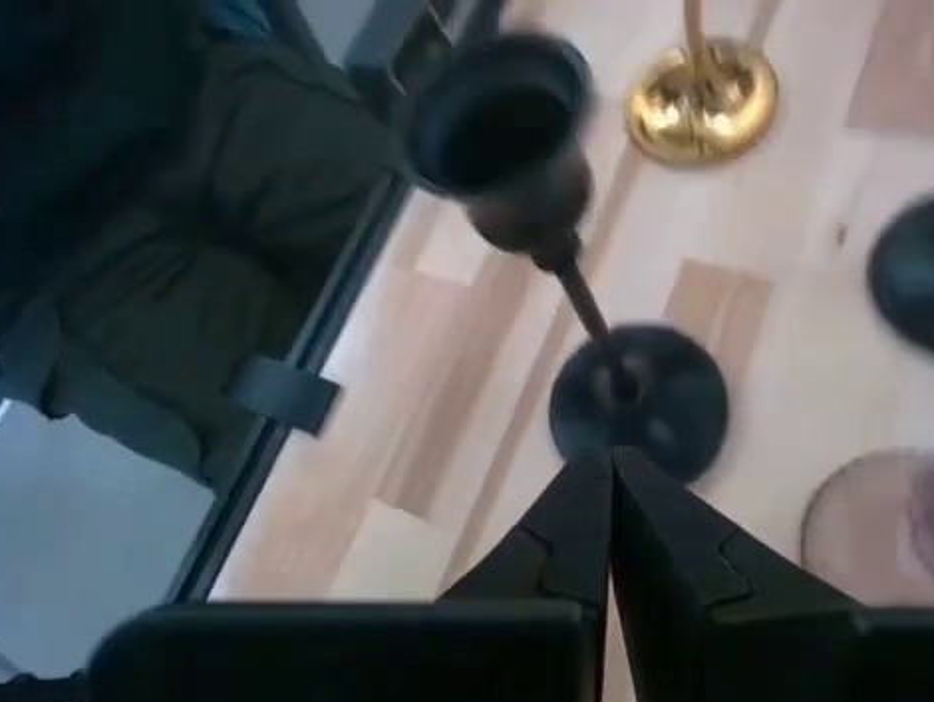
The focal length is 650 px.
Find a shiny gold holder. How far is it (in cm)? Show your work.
Location: (702, 98)
Edge pixels: (668, 162), (739, 45)
Apparent size = sqrt((739 - 668)^2 + (162 - 45)^2) = 137 px
True size: about 6.2 cm
Distance = focal length * true size / apparent size = 650 * 6.2 / 137 = 29.4 cm
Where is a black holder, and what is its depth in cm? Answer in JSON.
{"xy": [495, 118], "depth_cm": 10.4}
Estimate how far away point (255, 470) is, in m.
0.292
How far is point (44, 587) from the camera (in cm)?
121.3
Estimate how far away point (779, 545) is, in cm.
22.2
